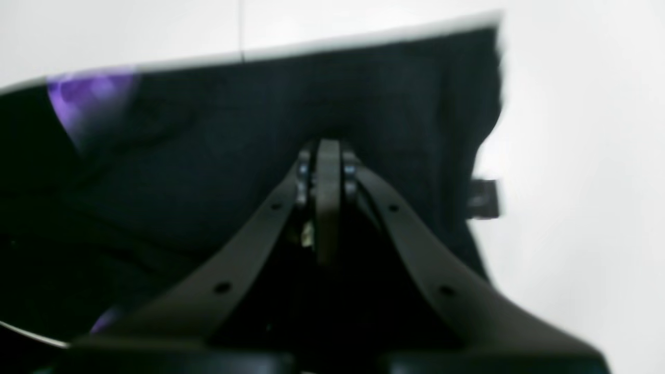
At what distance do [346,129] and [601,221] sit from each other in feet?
0.483

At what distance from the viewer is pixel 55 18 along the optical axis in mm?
176

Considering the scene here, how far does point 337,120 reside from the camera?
6.09 inches

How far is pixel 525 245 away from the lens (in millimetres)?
158

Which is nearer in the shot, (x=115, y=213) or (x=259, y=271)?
(x=259, y=271)

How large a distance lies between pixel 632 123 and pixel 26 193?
0.348m

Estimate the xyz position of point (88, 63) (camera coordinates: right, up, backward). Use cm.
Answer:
(-15.3, 7.8, -17.6)

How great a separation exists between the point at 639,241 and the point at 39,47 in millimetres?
374

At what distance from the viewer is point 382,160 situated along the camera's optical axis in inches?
5.99

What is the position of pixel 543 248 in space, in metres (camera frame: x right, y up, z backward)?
(0.117, -0.034, -0.157)

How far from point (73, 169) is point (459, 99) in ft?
0.771

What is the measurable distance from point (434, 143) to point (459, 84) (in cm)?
3.4

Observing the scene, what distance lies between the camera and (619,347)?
15.6 centimetres

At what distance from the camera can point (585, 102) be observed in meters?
0.149

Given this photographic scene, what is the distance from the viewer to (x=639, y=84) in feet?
0.478

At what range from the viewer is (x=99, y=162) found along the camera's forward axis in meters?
0.177

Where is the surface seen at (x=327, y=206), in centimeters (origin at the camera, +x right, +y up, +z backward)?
(-0.2, -0.6, -9.4)

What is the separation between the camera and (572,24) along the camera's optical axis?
148 millimetres

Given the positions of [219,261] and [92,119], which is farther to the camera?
[92,119]

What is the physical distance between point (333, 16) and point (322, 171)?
0.109m
